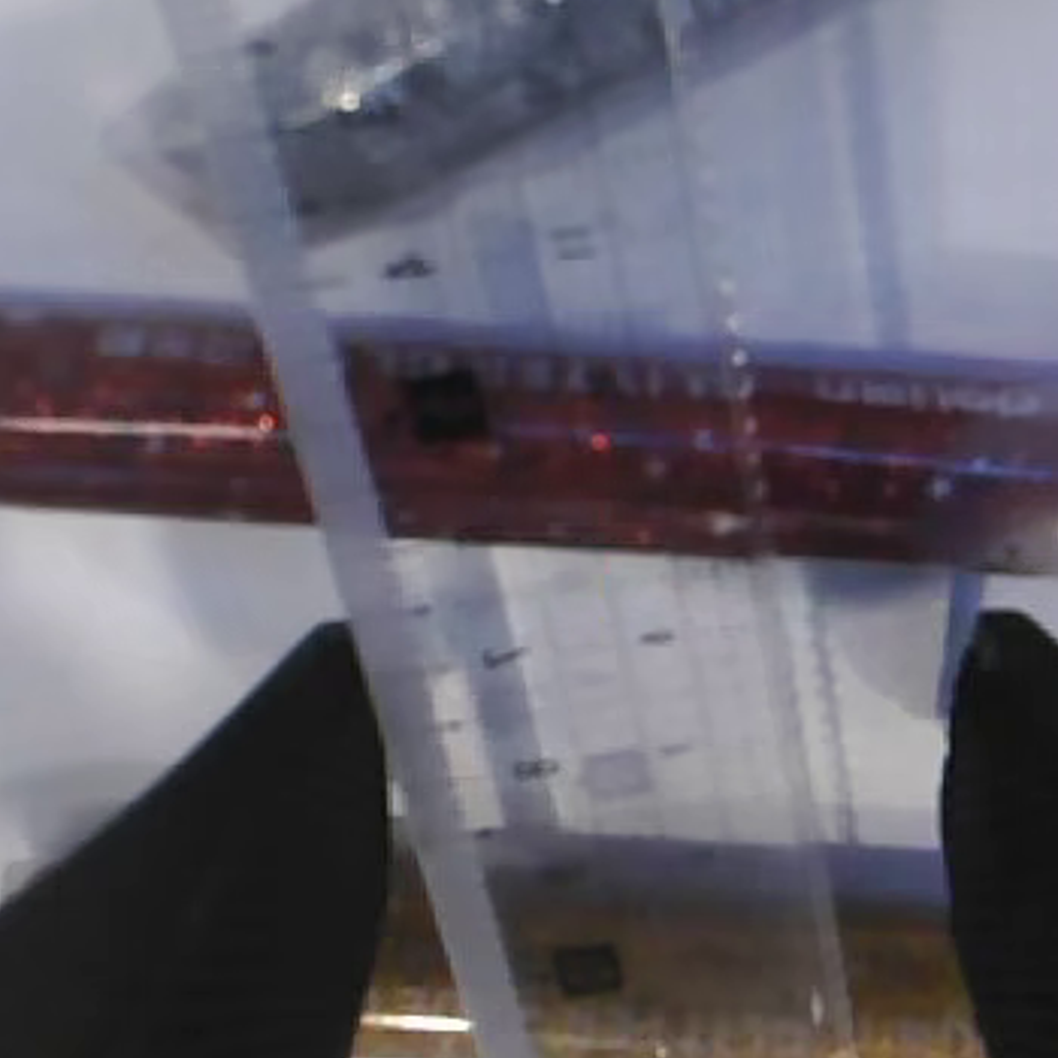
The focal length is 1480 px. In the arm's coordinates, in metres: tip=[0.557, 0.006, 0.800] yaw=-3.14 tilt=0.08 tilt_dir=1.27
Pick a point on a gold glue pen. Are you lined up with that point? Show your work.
Gold glue pen: pixel (636, 993)
Going straight down, the gripper lands at: (656, 656)
Gap right in the image ~ -0.001 m
Gap up in the image ~ -0.027 m
Image right, in the arm's axes = (cos(yaw), sin(yaw)) = (cos(-3.14), sin(-3.14)) = (-1.000, -0.002)
Image up, in the arm's axes = (-sin(yaw), cos(yaw)) = (0.002, -1.000)
Move = gap right * image right + gap up * image up = -0.001 * (-1.000, -0.002) + (-0.027) * (0.002, -1.000) = (0.001, 0.027) m
Goal = tip + move = (0.557, 0.006) + (0.001, 0.027) = (0.558, 0.033) m
Distance to move = sqrt(0.001**2 + 0.027**2) = 0.027 m
Lined up (within 0.02 m)? 0.027 >= 0.02, so no
